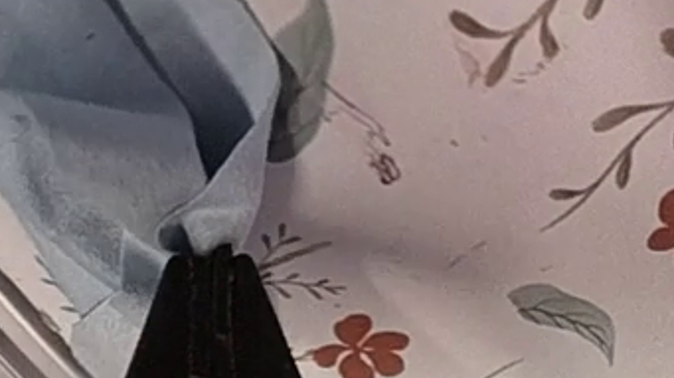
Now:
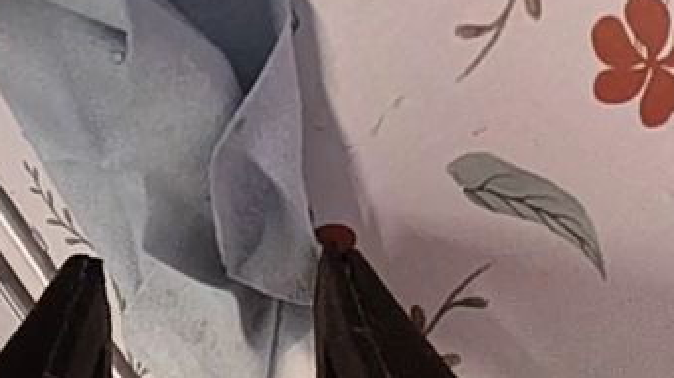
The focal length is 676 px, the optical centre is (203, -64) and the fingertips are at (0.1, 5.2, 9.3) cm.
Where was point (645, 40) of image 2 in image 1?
out of view
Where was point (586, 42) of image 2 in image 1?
[654, 207]
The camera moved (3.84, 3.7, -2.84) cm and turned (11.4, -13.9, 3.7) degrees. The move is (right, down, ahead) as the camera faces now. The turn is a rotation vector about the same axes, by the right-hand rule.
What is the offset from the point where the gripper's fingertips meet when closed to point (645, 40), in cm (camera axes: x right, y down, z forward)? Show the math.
Match in image 1: out of view, so can't triangulate
Depth ≈ 8.0 cm
Right of the camera ≈ 6.2 cm
Down from the camera ≈ 1.5 cm
From the fingertips = (right, down, depth) - fingertips = (6.2, 1.5, 8.0) - (0.1, 5.2, 9.3) = (6.1, -3.7, -1.3) cm
Is that point where the fingertips would close? no
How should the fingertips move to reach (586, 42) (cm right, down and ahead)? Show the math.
Match in image 1: (654, 207)
Lens distortion: too large to triangulate
Depth ≈ 8.4 cm
Right of the camera ≈ 5.4 cm
Down from the camera ≈ 1.5 cm
From the fingertips = (right, down, depth) - fingertips = (5.4, 1.5, 8.4) - (0.1, 5.2, 9.3) = (5.3, -3.7, -0.9) cm
Is that point where the fingertips would close? no
